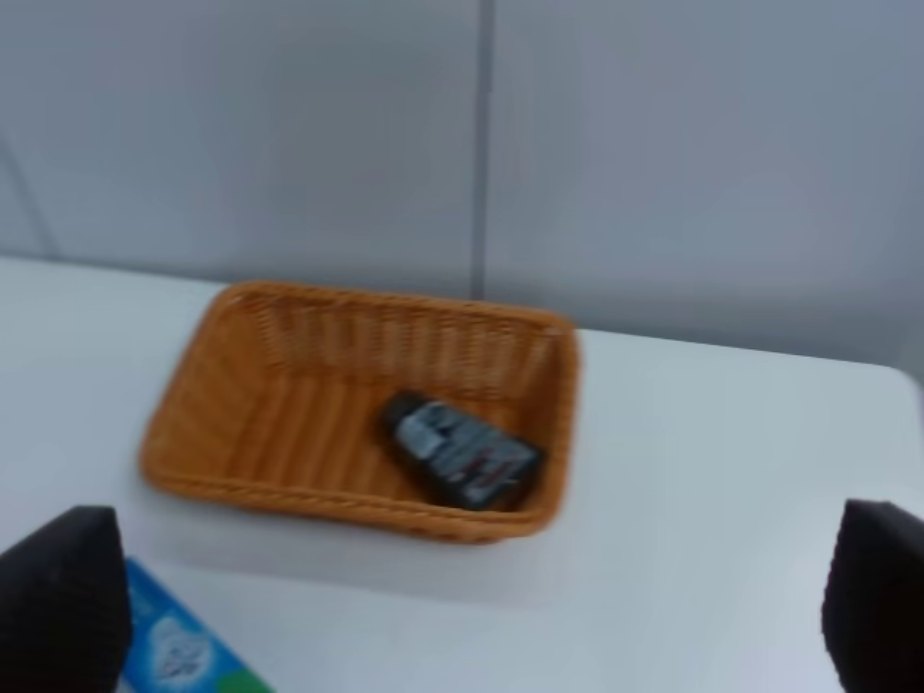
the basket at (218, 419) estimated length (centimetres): 29
